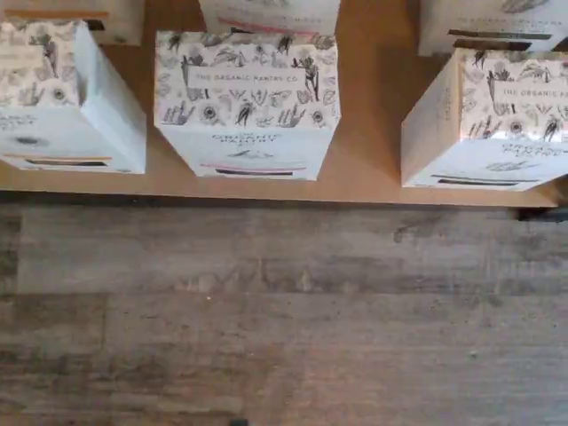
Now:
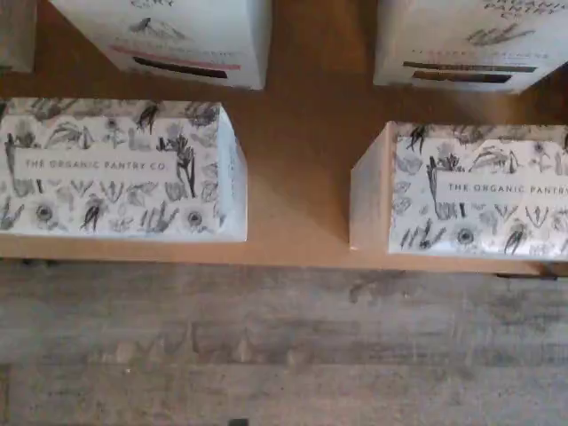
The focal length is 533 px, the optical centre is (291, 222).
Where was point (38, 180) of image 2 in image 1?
[206, 89]
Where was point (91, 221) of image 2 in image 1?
[243, 118]
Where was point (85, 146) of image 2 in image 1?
[240, 65]
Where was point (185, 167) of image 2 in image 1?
[311, 79]
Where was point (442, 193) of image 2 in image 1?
[498, 96]
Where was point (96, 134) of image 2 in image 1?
[248, 56]
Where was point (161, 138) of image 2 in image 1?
[294, 58]
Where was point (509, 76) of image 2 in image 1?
[530, 44]
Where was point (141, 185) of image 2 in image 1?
[280, 92]
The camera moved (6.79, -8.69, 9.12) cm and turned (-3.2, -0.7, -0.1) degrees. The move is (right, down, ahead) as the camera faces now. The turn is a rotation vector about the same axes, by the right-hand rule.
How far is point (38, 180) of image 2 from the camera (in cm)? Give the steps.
In image 1: (206, 89)
Lens distortion: small
Corrected for the turn = (206, 89) rotated by (3.2, 0.7, 0.1) degrees = (212, 57)
Parallax in x = 212 - 38 = 174 px
Pixels from centre = 212 - 291 = -79 px
Depth = (focal length × move right - pixels from centre × move ahead) / parallax = (533 × 6.79 - (-79) × 9.12) / 174 = (3619.07 - (-720.48)) / 174 = 4339.55 / 174 = 24.9 cm
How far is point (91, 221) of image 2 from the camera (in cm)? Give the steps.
In image 1: (243, 118)
Lens distortion: small
Corrected for the turn = (243, 118) rotated by (3.2, 0.7, 0.1) degrees = (249, 87)
Parallax in x = 249 - 91 = 158 px
Pixels from centre = 249 - 291 = -42 px
Depth = (focal length × move right - pixels from centre × move ahead) / parallax = (533 × 6.79 - (-42) × 9.12) / 158 = (3619.07 - (-383.04)) / 158 = 4002.11 / 158 = 25.3 cm
